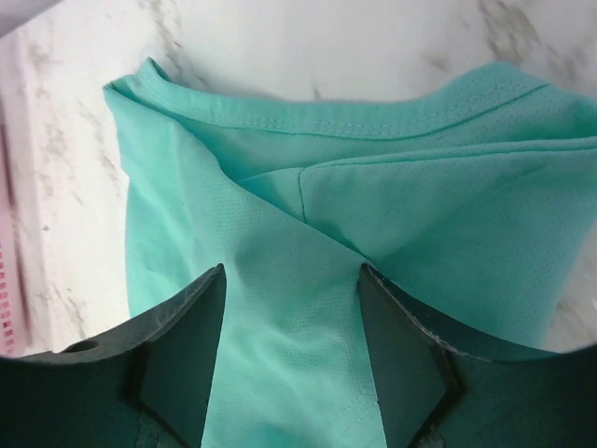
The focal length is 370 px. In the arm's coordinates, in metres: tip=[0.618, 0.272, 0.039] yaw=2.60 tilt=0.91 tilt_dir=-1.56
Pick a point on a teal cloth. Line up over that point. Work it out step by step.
Teal cloth: at (459, 189)
Spot straight below the gripper: (299, 272)
Offset right in the picture ≈ 0.059 m
Offset up in the picture ≈ 0.036 m
Picture right, in the arm's axes = (cos(yaw), sin(yaw)) = (cos(2.60), sin(2.60)) = (-0.857, 0.516)
Picture up, in the arm's axes = (-sin(yaw), cos(yaw)) = (-0.516, -0.857)
Move = offset right × picture right + offset up × picture up = 0.059 × (-0.857, 0.516) + 0.036 × (-0.516, -0.857) = (-0.069, 0.000) m
New position = tip + move = (0.618, 0.272) + (-0.069, 0.000) = (0.549, 0.272) m
Length of the move = √((-0.069)² + 0.000²) = 0.069 m
Lined up to begin with (within 0.02 m)? 0.069 ≥ 0.02, so no
